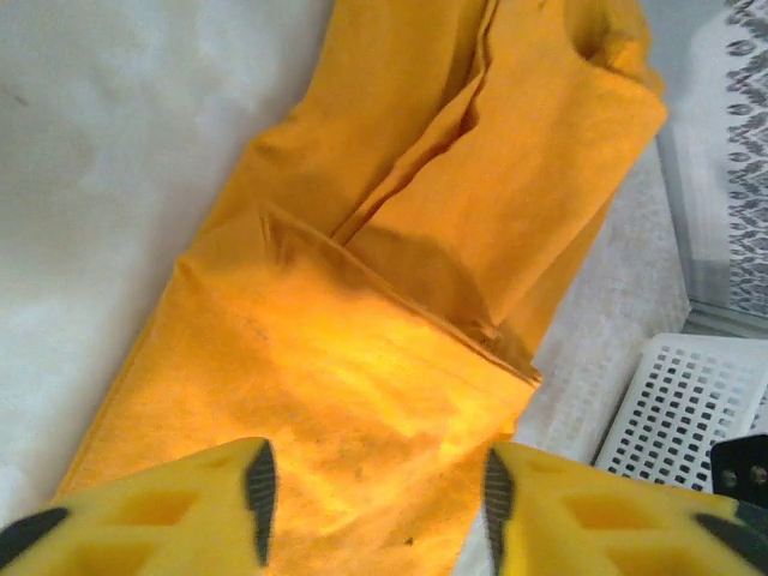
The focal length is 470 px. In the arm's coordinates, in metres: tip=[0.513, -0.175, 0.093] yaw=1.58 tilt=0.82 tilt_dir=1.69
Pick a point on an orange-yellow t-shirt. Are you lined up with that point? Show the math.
Orange-yellow t-shirt: at (360, 360)
Where the gripper would land if lowered vertically: (222, 357)
Gap right in the picture ≈ 0.044 m
Gap up in the picture ≈ -0.014 m
Picture right, in the arm's axes = (cos(yaw), sin(yaw)) = (cos(1.58), sin(1.58)) = (-0.009, 1.000)
Picture up, in the arm's axes = (-sin(yaw), cos(yaw)) = (-1.000, -0.009)
Move = gap right * picture right + gap up * picture up = 0.044 * (-0.009, 1.000) + (-0.014) * (-1.000, -0.009) = (0.014, 0.044) m
New position = tip + move = (0.513, -0.175) + (0.014, 0.044) = (0.527, -0.131) m
Distance to move = sqrt(0.014^2 + 0.044^2) = 0.046 m
Lined up (within 0.02 m)? 0.046 >= 0.02, so no
